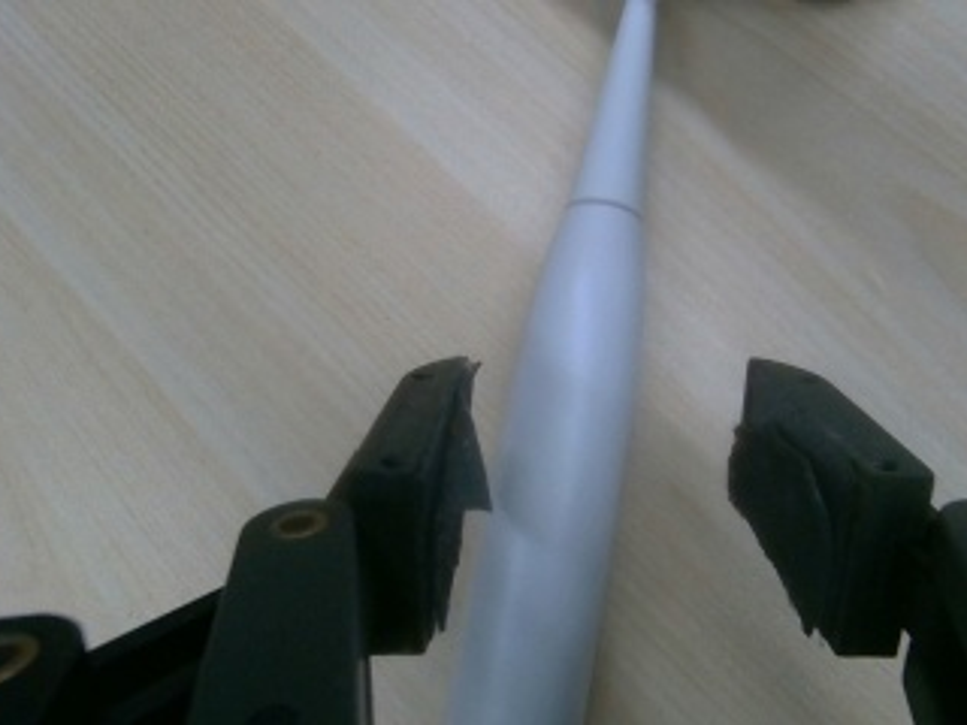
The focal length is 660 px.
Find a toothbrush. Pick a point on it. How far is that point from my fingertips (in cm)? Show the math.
Where the fingertips would meet: pixel (597, 400), depth ≈ 11.2 cm
Toothbrush: pixel (521, 684), depth ≈ 11.5 cm
Forward = object depth − fingertip depth = 11.5 − 11.2 = 0.3 cm
Right of the fingertips ≈ -1.3 cm
Down from the fingertips ≈ 5.0 cm
Total distance = √(forward² + right² + down²) = √(0.3² + (-1.3)² + 5.0²) = 5.2 cm
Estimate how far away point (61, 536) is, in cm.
14.1
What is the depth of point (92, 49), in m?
0.163
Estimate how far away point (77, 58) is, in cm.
16.3
